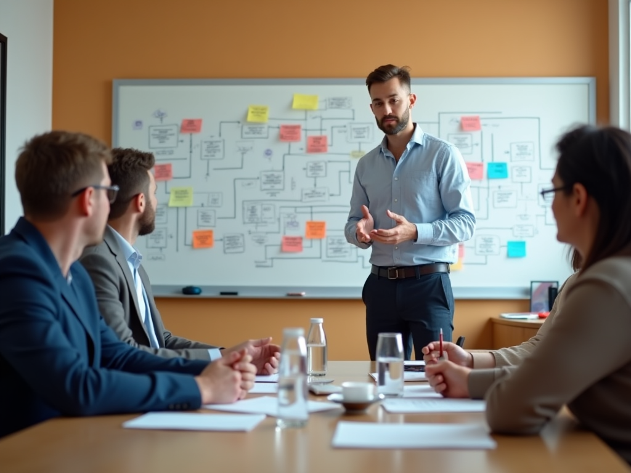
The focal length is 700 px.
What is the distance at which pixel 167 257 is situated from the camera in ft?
14.5

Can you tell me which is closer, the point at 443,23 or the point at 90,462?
the point at 90,462

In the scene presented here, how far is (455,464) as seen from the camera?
3.56 ft

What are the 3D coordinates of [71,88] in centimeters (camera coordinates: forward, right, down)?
(454, -158, -96)

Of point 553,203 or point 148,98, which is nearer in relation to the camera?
point 553,203

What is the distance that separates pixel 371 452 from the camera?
116 cm

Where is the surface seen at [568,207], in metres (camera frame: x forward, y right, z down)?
(1.41, 0.51, -0.06)

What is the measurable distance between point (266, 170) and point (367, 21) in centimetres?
114

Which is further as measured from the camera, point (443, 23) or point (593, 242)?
point (443, 23)

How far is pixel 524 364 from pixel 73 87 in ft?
13.1

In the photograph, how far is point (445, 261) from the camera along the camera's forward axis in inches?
122

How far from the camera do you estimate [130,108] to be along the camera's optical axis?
14.7ft

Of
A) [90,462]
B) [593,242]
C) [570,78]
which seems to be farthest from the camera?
[570,78]

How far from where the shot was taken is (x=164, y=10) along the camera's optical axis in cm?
451

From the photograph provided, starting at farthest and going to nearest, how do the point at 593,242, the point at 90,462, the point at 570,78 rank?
the point at 570,78
the point at 593,242
the point at 90,462

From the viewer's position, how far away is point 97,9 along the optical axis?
4.55 m

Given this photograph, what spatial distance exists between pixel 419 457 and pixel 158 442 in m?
0.45

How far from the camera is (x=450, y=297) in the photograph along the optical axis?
3.04 metres

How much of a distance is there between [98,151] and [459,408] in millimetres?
1011

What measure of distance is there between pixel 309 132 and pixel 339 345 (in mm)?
1340

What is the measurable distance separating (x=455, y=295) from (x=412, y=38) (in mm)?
1633

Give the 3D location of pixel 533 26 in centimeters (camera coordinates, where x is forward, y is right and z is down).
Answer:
(438, 136, -131)

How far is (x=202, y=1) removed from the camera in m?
4.50
